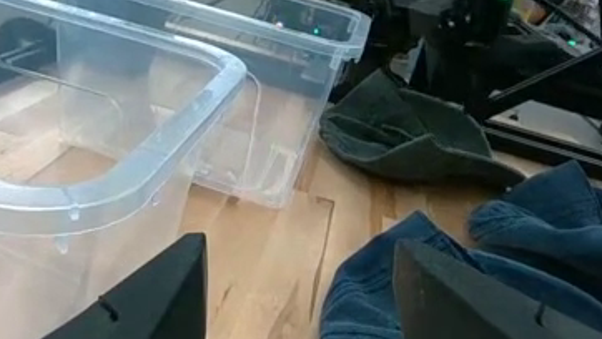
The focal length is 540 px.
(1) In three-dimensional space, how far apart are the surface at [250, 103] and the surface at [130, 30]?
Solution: Straight line: 11.6 centimetres.
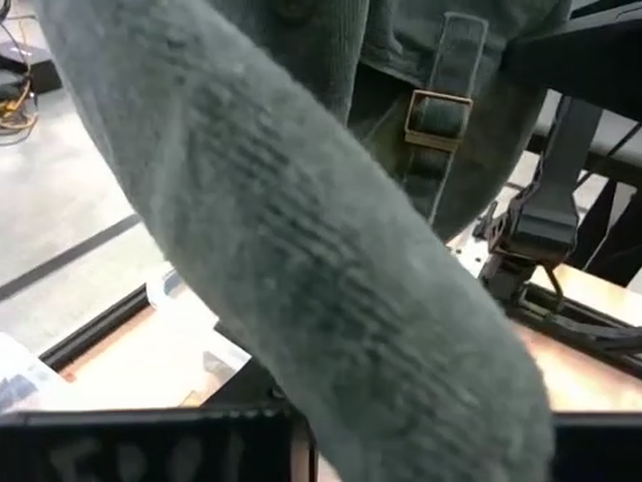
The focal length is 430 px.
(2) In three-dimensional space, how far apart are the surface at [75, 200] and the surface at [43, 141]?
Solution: Straight line: 78.9 centimetres.
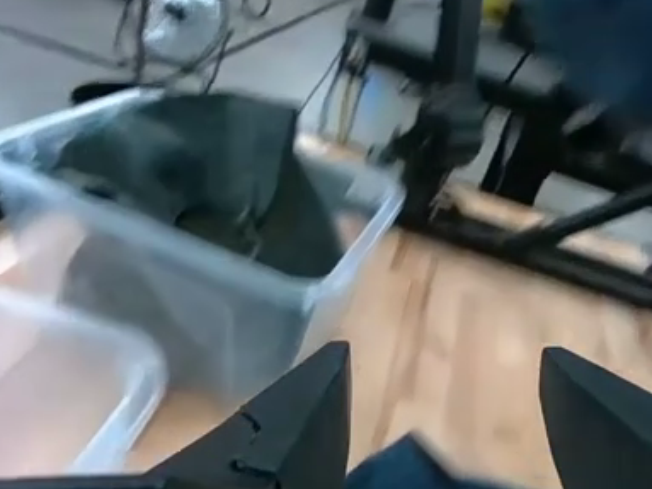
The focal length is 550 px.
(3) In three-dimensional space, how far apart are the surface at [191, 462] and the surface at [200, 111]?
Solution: Straight line: 43.8 centimetres.
